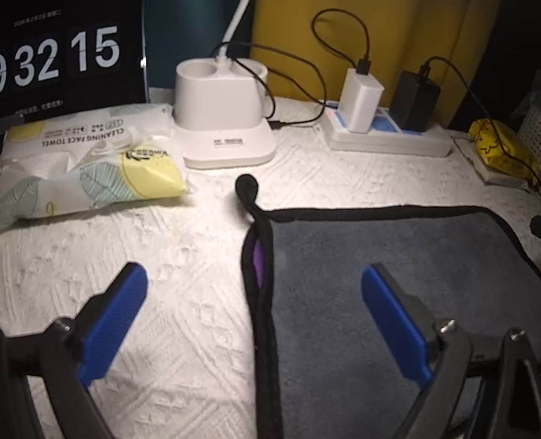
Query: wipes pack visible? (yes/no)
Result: yes
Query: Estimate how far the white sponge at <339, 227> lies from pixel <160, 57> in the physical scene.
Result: The camera can't see the white sponge from here.
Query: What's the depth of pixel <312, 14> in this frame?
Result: Approximately 25 cm.
